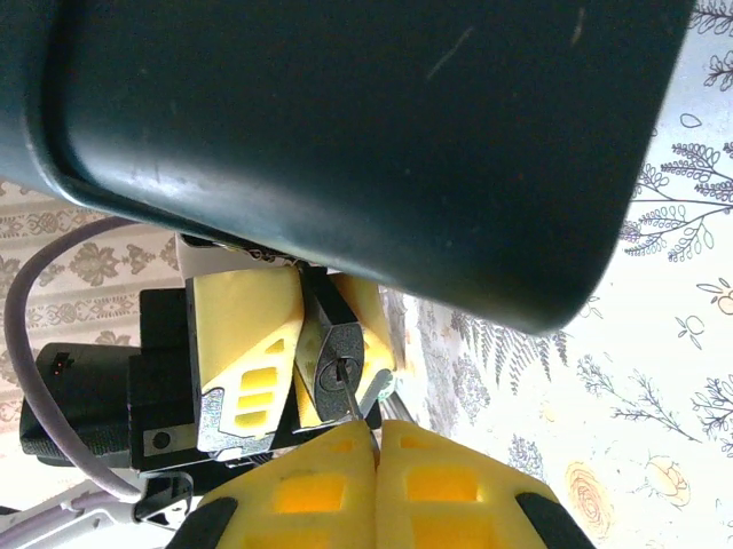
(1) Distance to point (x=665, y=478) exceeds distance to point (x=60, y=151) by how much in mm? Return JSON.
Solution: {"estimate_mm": 103}
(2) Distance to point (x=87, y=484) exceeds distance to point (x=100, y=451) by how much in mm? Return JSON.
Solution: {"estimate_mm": 110}
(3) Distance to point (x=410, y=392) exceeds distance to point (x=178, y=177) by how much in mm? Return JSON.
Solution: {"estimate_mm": 500}
